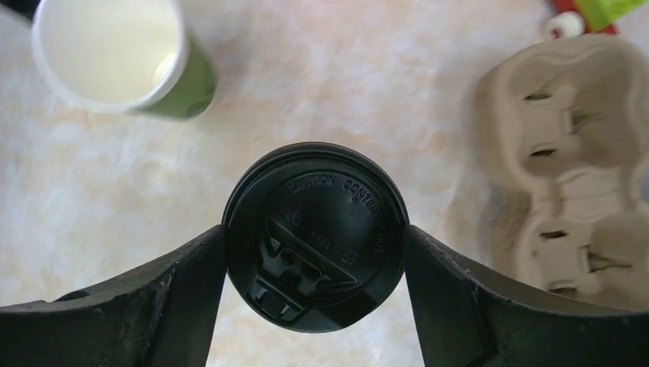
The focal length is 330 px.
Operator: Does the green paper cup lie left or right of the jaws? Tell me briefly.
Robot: Going by the photo, left.
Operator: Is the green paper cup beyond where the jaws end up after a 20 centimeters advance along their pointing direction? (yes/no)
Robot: No.
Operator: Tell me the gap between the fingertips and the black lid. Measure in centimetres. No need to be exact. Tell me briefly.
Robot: 1 centimeter away.
